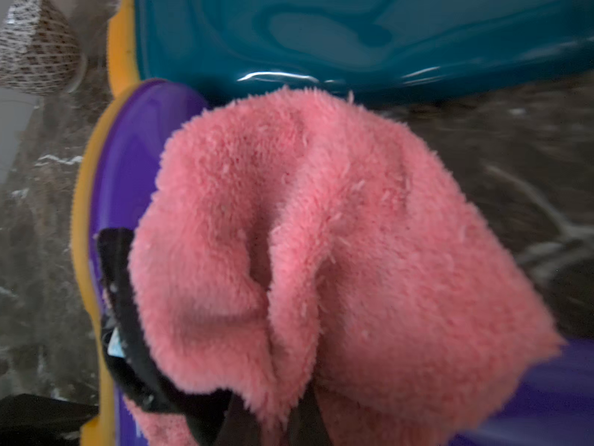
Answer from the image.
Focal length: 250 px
point (463,241) range from camera ... 0.079 metres.
nearest pick (point (48,139), the pink cloth at (304,231)) ... The pink cloth at (304,231).
point (560,104) depth from viewpoint ... 0.127 metres.
nearer item, point (496,96) vs point (261,261) ... Point (261,261).
depth of point (535,162) ... 0.126 metres.
the pink cloth at (304,231) ↔ point (496,96) distance ... 0.132 metres.
